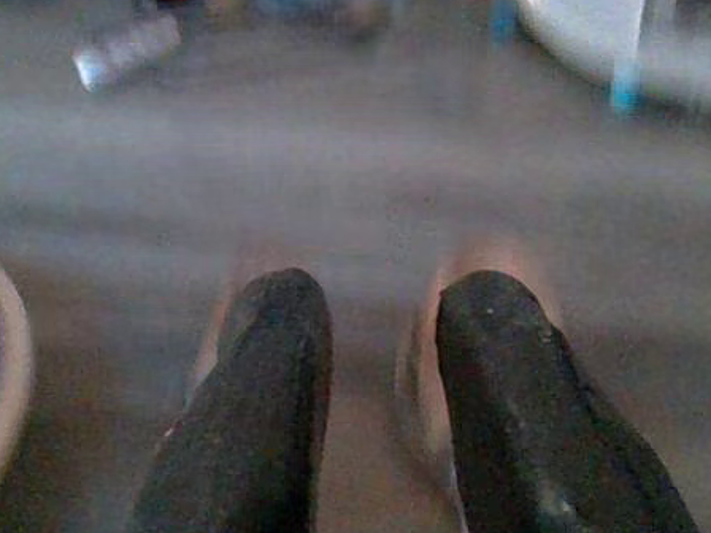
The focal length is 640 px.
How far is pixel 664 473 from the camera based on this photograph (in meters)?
0.07

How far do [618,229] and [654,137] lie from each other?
8.8 cm

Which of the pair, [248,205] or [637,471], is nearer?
[637,471]

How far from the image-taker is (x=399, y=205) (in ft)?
0.74

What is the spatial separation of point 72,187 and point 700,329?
0.21 meters

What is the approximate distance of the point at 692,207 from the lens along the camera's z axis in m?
0.25

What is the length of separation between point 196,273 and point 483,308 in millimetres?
121

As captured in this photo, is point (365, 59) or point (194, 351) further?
point (365, 59)

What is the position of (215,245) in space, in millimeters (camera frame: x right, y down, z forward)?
(-44, -7, 199)

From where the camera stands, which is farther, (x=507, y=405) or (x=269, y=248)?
(x=269, y=248)

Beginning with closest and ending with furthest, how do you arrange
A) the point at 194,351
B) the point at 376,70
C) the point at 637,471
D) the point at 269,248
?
1. the point at 637,471
2. the point at 194,351
3. the point at 269,248
4. the point at 376,70

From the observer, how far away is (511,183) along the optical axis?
246 millimetres

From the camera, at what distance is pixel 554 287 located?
0.652 ft

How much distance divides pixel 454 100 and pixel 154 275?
6.94 inches

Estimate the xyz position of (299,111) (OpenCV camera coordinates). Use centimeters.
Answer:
(-2.5, -6.7, 27.8)

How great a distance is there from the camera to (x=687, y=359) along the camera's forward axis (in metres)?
0.18

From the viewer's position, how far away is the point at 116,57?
0.980ft

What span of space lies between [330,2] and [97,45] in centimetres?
14.4

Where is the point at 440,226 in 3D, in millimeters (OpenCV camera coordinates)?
(29, -14, 219)

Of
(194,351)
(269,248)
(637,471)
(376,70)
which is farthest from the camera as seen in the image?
(376,70)

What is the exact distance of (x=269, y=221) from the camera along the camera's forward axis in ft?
0.69

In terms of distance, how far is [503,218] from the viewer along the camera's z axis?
0.741 ft

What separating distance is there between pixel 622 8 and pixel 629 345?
203mm
